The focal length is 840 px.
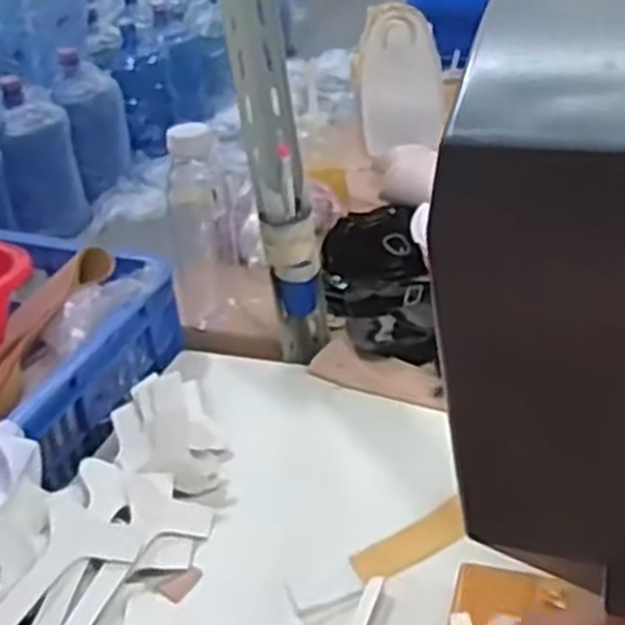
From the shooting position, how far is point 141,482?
64.6cm

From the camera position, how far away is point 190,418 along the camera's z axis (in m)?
0.67

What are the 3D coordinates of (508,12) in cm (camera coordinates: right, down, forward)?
(4.0, -6.0, 16.0)

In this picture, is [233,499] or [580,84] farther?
[233,499]

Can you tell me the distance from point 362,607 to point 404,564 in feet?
0.14

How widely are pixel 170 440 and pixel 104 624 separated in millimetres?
132

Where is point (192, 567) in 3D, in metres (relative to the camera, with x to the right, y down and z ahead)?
(-0.076, 0.162, 0.614)

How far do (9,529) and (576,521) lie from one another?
0.47 meters

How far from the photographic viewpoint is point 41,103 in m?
2.33

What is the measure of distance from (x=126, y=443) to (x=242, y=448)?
8.8cm

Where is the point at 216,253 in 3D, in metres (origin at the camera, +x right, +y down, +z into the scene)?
(-0.091, -0.061, 0.838)

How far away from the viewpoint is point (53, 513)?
0.61 m

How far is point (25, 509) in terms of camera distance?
0.61 metres

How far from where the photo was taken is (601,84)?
0.14 m

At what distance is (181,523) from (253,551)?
0.178ft

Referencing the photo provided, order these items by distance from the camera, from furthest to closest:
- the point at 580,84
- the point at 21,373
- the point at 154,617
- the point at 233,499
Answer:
the point at 21,373 > the point at 233,499 > the point at 154,617 > the point at 580,84

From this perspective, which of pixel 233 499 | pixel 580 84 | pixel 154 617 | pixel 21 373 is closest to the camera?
pixel 580 84

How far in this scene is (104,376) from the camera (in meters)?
0.75

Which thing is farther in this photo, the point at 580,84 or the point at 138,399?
the point at 138,399

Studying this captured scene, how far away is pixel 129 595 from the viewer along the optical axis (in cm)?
59.2

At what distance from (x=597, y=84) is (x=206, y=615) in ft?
1.68

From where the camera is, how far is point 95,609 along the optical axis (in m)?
0.58

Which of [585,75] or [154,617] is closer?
[585,75]
